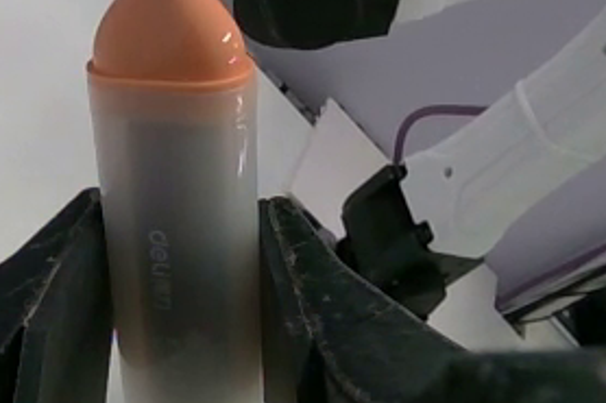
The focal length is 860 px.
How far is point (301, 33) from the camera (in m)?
0.306
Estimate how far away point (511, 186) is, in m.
0.497
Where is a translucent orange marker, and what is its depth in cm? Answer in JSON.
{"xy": [173, 77], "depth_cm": 11.2}
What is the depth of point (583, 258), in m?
0.864
